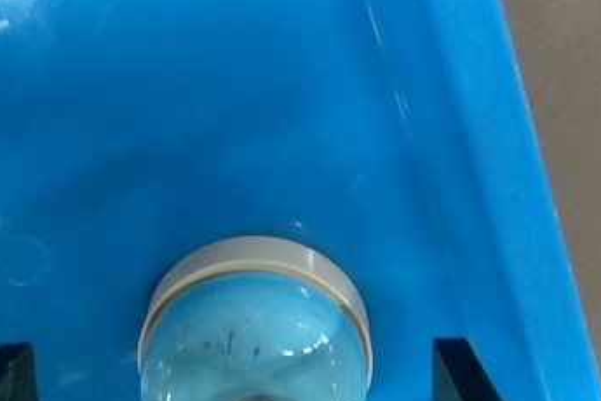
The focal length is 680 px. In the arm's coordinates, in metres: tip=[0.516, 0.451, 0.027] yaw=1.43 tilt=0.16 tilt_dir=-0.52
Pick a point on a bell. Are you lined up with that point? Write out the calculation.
Bell: at (253, 358)
Going straight down, the gripper lands at: (233, 352)
Error right in the image: about 0.006 m
Error up in the image: about 0.003 m
Image right, in the arm's axes = (cos(yaw), sin(yaw)) = (cos(1.43), sin(1.43)) = (0.140, 0.990)
Image up, in the arm's axes = (-sin(yaw), cos(yaw)) = (-0.990, 0.140)
Move = error right * image right + error up * image up = 0.006 * (0.140, 0.990) + 0.003 * (-0.990, 0.140) = (-0.002, 0.006) m
Goal = tip + move = (0.516, 0.451) + (-0.002, 0.006) = (0.514, 0.457) m
Length of the move = sqrt((-0.002)^2 + 0.006^2) = 0.006 m
Lined up (within 0.02 m)? 0.006 < 0.02, so yes
